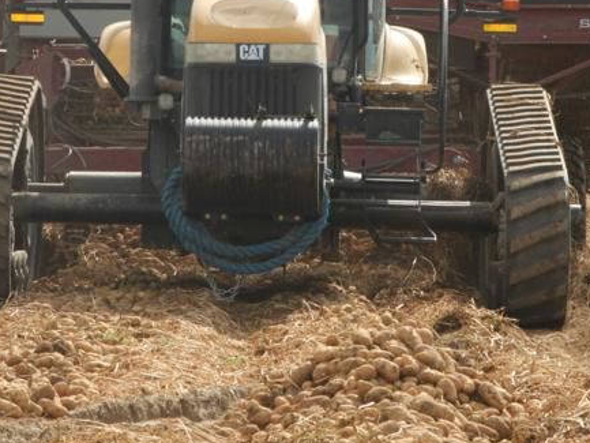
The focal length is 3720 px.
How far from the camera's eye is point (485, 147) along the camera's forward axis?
81.3 feet

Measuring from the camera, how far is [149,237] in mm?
22123

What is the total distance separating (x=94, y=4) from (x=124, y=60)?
1.06 m

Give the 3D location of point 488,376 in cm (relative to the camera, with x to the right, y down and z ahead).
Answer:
(88, 71, 1705)

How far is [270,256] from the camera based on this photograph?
20911 mm

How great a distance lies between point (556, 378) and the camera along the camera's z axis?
55.7 ft

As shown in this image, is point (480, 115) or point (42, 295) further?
point (480, 115)

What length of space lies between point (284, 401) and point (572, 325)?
24.2 feet

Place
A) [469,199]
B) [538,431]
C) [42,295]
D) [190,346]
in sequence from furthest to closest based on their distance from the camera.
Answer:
[469,199], [42,295], [190,346], [538,431]

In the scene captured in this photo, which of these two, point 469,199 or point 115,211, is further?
point 469,199

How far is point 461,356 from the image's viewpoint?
17.0m

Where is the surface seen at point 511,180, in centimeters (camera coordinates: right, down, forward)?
(124, -23, 2132)

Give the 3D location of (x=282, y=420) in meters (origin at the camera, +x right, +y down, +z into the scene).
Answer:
(-0.05, 0.80, 14.96)

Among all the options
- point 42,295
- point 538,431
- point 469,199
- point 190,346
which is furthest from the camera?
point 469,199

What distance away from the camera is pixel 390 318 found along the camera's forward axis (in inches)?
762

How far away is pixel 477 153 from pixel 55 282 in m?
4.29

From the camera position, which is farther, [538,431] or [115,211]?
[115,211]

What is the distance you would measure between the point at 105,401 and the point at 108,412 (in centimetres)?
23

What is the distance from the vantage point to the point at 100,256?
1027 inches

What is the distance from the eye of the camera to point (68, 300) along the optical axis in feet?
67.6

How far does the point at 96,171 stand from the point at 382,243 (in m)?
5.42

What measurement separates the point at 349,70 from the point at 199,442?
326 inches

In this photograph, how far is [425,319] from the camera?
20.2 meters
